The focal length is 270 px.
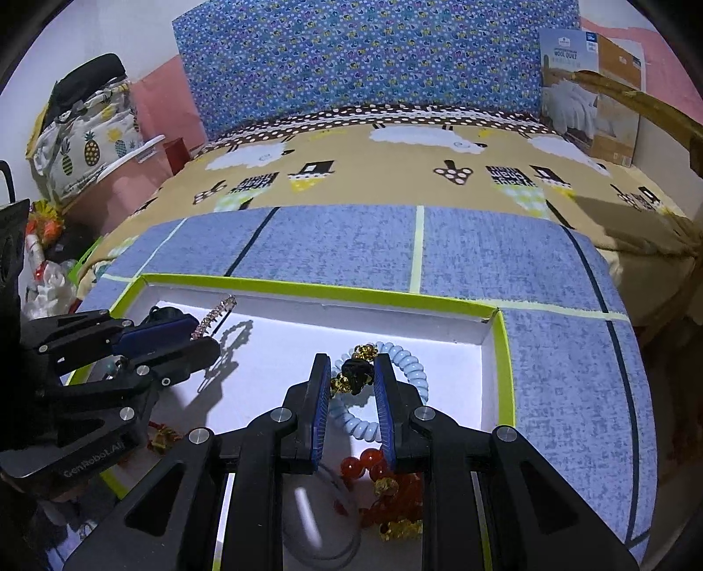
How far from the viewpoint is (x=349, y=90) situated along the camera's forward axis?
0.933 metres

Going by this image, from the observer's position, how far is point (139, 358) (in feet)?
0.333

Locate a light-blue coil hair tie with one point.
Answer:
(407, 369)

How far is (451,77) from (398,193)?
0.925m

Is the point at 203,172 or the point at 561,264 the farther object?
the point at 203,172

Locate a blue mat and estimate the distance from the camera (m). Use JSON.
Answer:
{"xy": [549, 272], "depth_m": 0.169}

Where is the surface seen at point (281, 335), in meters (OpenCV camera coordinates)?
(-0.043, 0.026, 0.166)

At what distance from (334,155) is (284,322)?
22.21 inches

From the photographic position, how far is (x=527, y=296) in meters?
0.159

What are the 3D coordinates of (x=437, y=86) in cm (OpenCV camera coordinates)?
(37.9, -89.4, 86.1)

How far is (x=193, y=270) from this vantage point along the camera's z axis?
0.768 feet

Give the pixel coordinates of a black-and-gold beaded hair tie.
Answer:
(355,374)

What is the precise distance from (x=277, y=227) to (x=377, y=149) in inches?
18.77

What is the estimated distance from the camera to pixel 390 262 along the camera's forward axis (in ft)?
0.655

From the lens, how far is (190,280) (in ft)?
0.582

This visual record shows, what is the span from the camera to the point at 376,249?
21.1 cm

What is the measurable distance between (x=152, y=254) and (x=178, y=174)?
774mm

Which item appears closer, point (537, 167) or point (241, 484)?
point (241, 484)

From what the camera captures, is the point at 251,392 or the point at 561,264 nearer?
the point at 251,392

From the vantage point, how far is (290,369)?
14.9 centimetres
